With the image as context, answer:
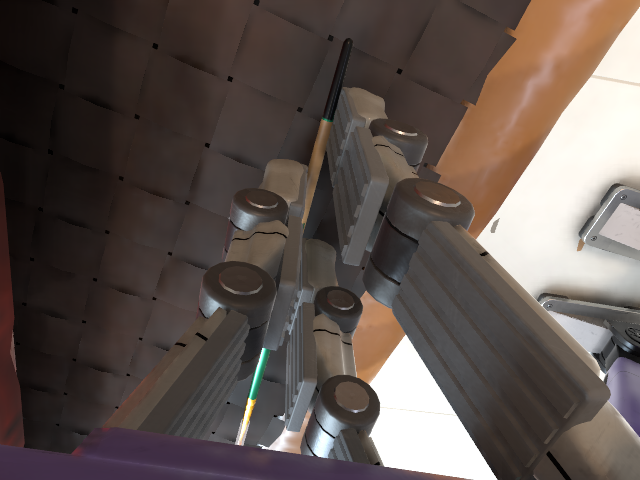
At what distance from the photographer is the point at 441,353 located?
75 mm

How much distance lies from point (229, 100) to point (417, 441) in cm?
99.2

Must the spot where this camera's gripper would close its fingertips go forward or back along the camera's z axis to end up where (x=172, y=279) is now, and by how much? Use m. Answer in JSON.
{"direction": "forward", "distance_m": 0.045}

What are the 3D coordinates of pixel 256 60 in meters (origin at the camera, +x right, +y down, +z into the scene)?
(-0.020, -0.056, 0.149)

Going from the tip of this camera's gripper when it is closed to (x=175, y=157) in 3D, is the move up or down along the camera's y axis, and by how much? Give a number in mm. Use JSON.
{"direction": "up", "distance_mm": 22}

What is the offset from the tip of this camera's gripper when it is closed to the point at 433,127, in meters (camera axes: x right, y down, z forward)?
(0.042, -0.031, 0.014)

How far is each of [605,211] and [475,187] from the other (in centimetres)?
63.7

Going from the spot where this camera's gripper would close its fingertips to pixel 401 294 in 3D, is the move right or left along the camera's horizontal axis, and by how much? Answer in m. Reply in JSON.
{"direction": "right", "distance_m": 0.019}

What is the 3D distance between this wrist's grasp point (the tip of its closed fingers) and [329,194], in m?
0.030

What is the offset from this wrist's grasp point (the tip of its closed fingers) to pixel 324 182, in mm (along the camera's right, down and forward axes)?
(6, -14, 24)

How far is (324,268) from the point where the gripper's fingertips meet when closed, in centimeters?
1.9

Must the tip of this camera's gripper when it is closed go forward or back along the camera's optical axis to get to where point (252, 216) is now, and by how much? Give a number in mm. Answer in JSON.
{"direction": "back", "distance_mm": 27}

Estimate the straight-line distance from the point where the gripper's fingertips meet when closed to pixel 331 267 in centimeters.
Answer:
2.2

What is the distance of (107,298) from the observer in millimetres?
196

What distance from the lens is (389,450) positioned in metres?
1.015

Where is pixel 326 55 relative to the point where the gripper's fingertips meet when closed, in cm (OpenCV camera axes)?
(0.6, -5.0, 0.2)

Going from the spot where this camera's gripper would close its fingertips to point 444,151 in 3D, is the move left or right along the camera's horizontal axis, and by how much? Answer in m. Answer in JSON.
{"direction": "right", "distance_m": 0.047}

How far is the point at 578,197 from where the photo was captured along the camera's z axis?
2.334 ft

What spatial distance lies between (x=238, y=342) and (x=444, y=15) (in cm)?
11.5

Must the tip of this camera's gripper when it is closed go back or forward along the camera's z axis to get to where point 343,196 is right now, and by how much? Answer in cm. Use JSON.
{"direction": "back", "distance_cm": 4.0}
